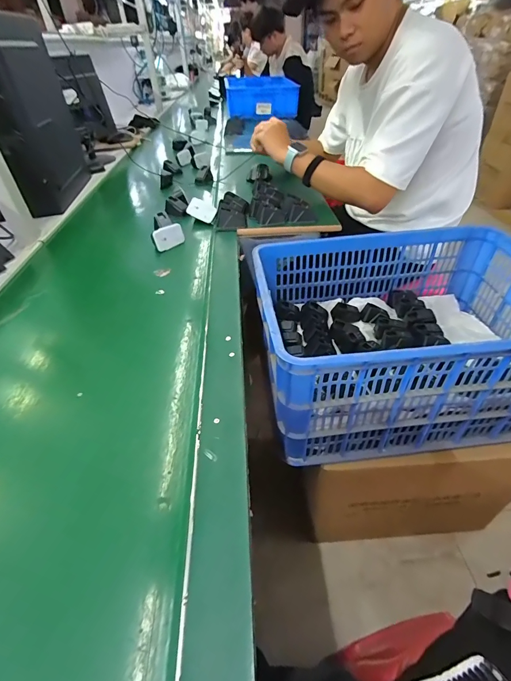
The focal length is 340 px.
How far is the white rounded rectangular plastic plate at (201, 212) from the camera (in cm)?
83.8
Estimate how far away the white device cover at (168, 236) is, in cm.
74.6
